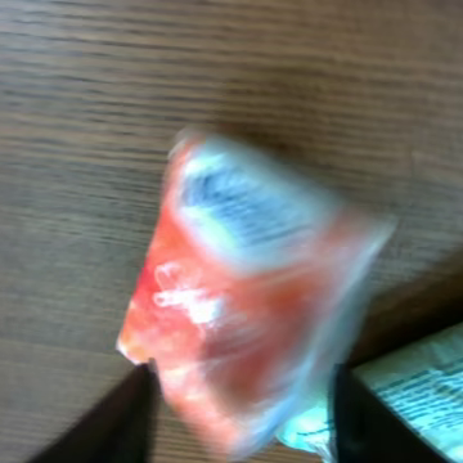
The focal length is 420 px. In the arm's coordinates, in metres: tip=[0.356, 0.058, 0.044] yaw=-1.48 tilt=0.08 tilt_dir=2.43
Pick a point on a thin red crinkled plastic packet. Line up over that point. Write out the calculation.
Thin red crinkled plastic packet: pixel (245, 314)
Going straight down, the gripper lands at: (253, 258)
Offset right in the image ~ 0.000 m
Offset up in the image ~ 0.013 m (as if seen from straight overhead; perspective puts the point's pixel below the landing spot)
Image right, in the arm's axes = (cos(yaw), sin(yaw)) = (cos(-1.48), sin(-1.48)) = (0.091, -0.996)
Image up, in the arm's axes = (-sin(yaw), cos(yaw)) = (0.996, 0.091)
Move = offset right * image right + offset up * image up = 0.000 * (0.091, -0.996) + 0.013 * (0.996, 0.091) = (0.013, 0.001) m
Target = tip + move = (0.356, 0.058) + (0.013, 0.001) = (0.369, 0.059) m
Distance to move = sqrt(0.013**2 + 0.001**2) = 0.013 m
Lined up before the move (within 0.02 m)? 0.013 < 0.02, so yes
